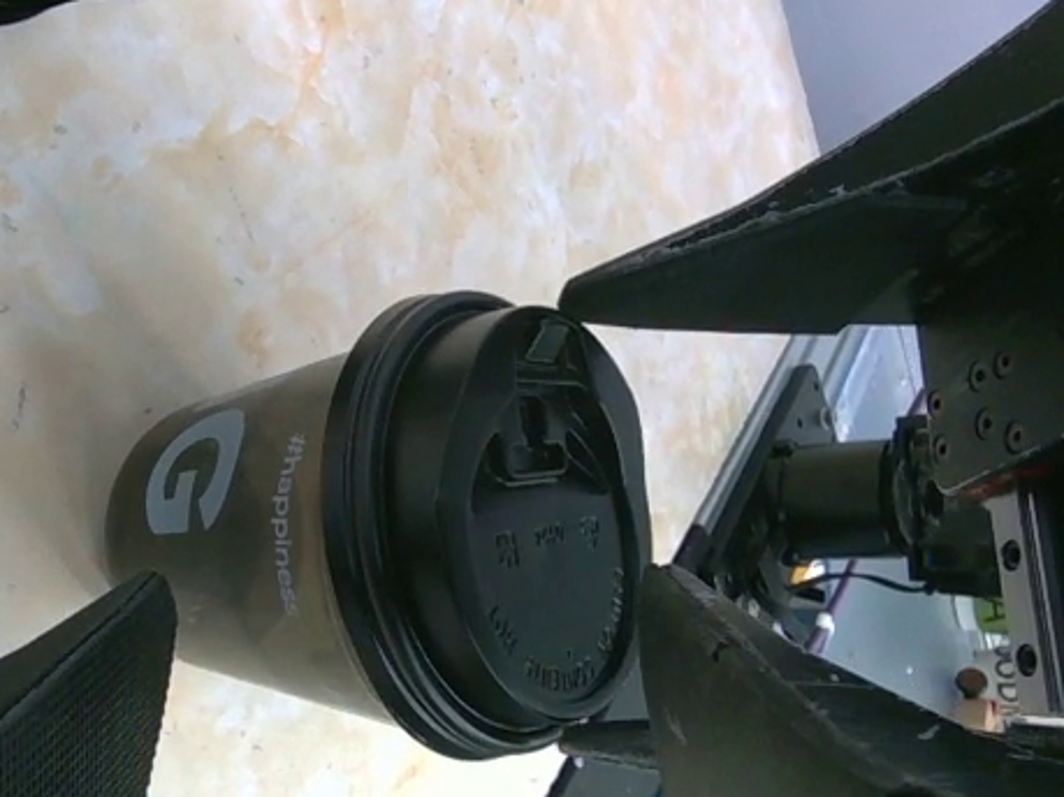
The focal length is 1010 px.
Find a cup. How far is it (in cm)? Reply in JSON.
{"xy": [379, 508], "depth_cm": 16.7}
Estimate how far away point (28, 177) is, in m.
0.23
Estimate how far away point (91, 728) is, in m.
0.11
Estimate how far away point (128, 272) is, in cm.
24.6
